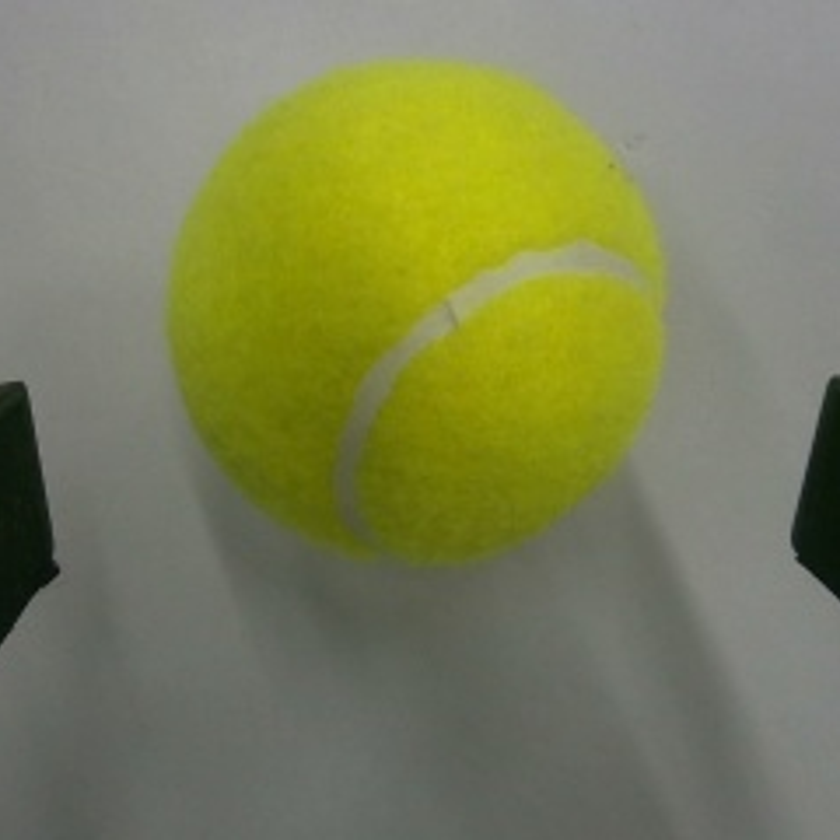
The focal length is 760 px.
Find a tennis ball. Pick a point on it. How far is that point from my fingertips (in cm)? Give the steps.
Where the fingertips would meet: pixel (426, 463), depth: about 11.2 cm
Tennis ball: pixel (421, 267), depth: about 7.6 cm
Forward = object depth - fingertip depth = 7.6 - 11.2 = -3.6 cm
Right of the fingertips: about -0.3 cm
Down from the fingertips: about -2.2 cm
Straight-line distance = sqrt(forward^2 + right^2 + down^2) = sqrt((-3.6)^2 + (-0.3)^2 + (-2.2)^2) = 4.2 cm
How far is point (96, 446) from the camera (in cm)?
14.0
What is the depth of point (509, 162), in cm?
8.0
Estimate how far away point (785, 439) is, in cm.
13.6
